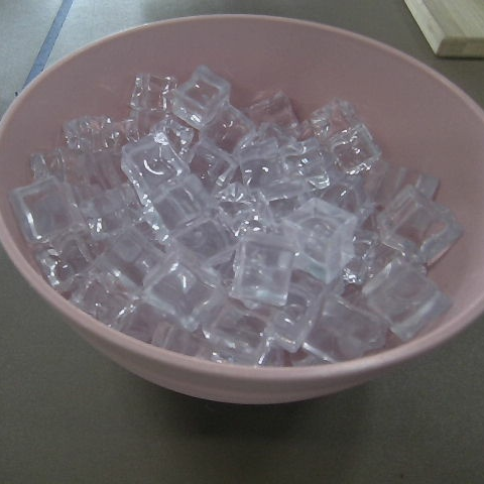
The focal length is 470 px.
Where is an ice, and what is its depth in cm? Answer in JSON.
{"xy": [199, 98], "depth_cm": 25.0}
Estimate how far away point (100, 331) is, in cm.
12.9
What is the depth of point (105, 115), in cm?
24.4
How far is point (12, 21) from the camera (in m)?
0.45
